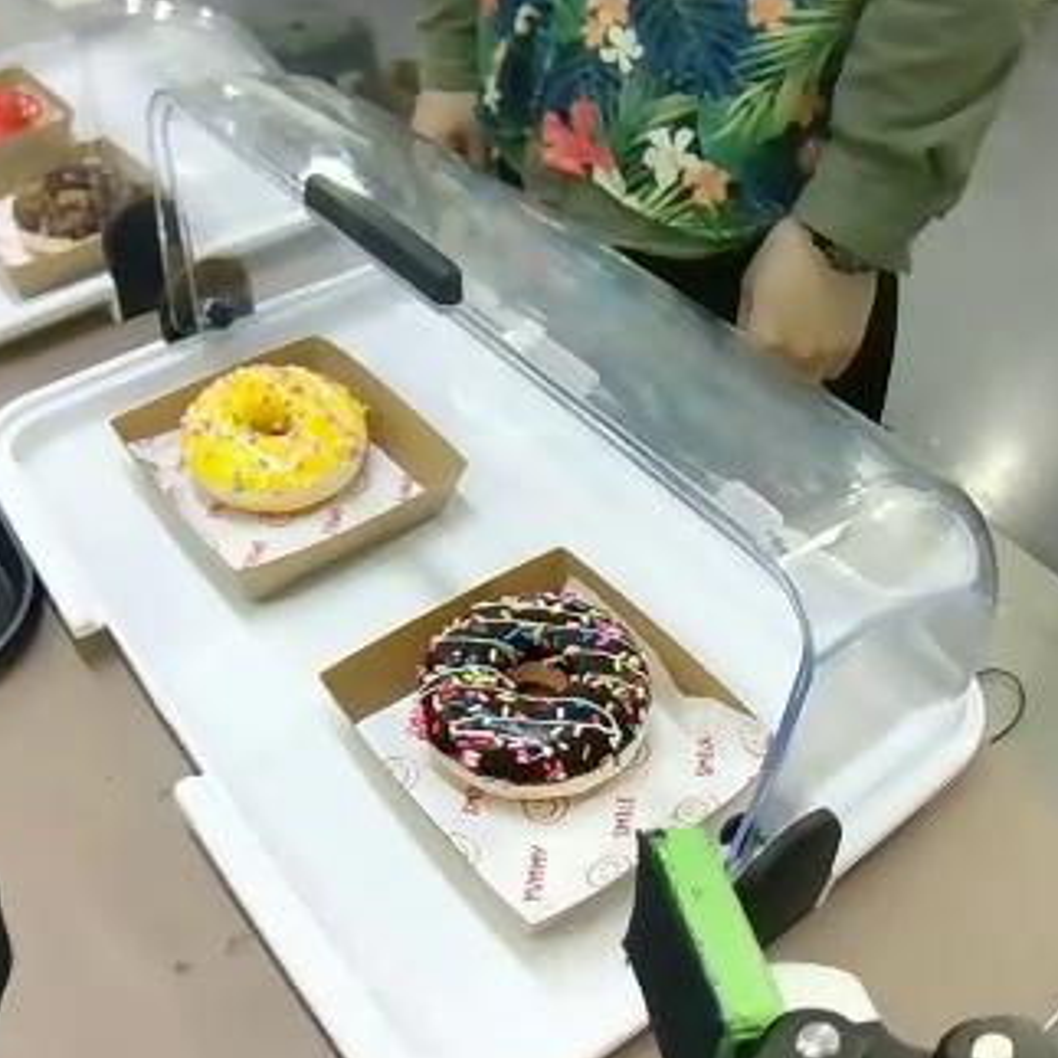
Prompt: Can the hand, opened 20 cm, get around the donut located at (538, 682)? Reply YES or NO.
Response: YES

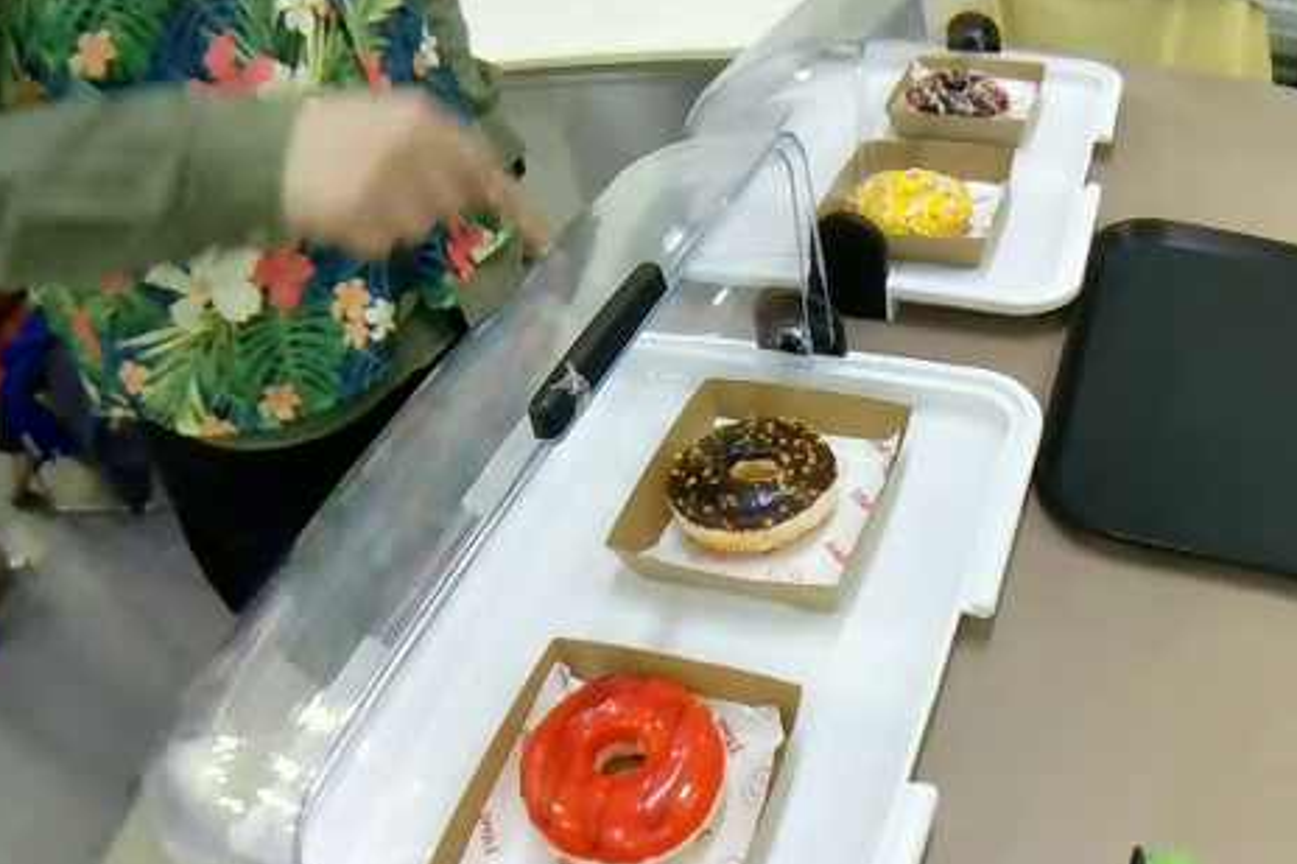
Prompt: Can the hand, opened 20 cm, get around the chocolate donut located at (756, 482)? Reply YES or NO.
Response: YES

